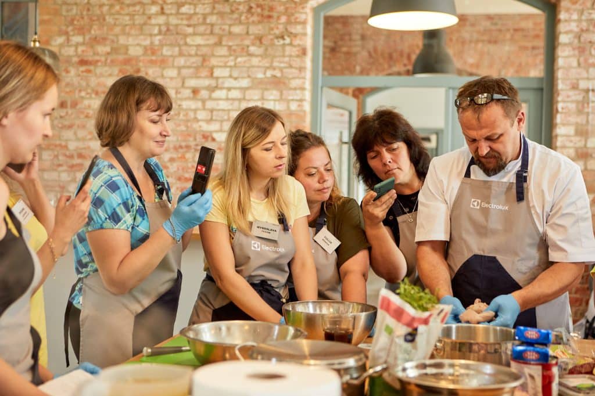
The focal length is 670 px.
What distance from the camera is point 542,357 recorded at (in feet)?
4.86

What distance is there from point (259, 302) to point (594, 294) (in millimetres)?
1200

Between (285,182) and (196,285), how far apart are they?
2.18 meters

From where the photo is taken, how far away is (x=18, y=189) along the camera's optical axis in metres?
2.04

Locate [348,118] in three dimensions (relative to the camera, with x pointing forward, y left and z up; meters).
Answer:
(5.59, -0.43, 0.67)

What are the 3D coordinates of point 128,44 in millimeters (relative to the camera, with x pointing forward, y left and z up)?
(5027, 1275, 1157)

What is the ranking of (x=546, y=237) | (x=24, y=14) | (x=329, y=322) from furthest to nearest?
(x=24, y=14), (x=546, y=237), (x=329, y=322)

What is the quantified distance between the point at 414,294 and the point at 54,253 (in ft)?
3.22

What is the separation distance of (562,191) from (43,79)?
1716mm

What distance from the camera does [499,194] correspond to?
7.79 ft

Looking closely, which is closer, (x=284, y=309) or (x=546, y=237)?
(x=284, y=309)

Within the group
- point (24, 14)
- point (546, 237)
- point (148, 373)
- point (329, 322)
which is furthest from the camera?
point (24, 14)

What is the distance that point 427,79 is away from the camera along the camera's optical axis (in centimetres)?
503

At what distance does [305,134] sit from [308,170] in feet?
0.57

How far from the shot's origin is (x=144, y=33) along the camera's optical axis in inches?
197

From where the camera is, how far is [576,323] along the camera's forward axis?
4.38 m

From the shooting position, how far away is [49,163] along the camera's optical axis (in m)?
5.09

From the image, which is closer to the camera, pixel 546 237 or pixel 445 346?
pixel 445 346

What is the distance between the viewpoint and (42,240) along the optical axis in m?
1.82

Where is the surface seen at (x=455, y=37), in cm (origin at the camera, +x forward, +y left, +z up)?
(780, -184, 188)

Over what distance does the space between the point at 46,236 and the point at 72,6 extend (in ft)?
12.1

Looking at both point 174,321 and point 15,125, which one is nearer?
point 15,125

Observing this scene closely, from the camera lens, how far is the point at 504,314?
2.02m
